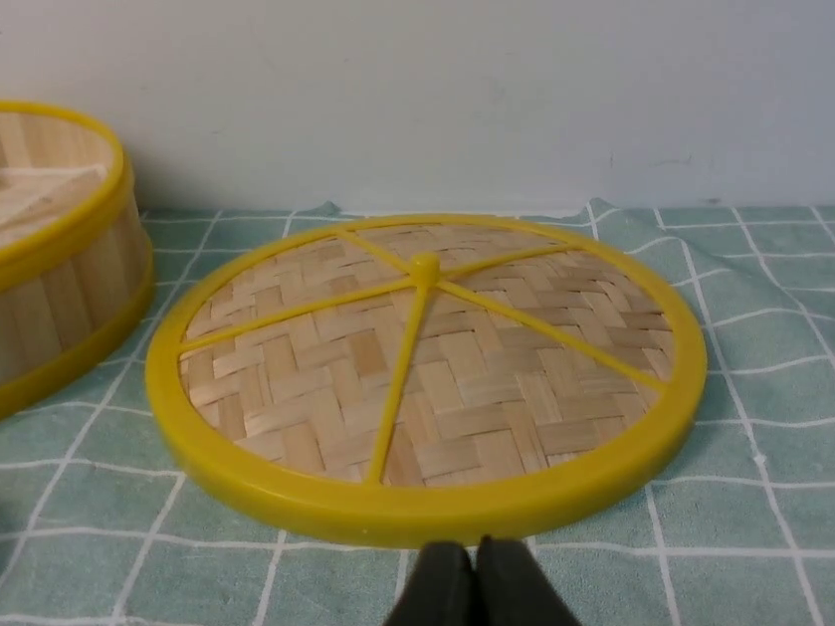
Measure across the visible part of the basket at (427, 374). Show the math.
True size ≈ 22.2 cm
Opposite edges: (149, 396), (705, 365)
Size in the image = √((705 − 149)² + (396 − 365)²) = 557 px
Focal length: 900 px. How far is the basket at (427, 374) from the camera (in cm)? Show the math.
Distance = focal length × true size / size in the image = 900 × 22.2 / 557 = 35.9 cm
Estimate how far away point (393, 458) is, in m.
0.32
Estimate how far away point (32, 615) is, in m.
0.29
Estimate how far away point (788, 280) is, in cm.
45.1
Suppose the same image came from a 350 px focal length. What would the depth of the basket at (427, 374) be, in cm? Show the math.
Distance = focal length × true size / size in the image = 350 × 22.2 / 557 = 13.9 cm
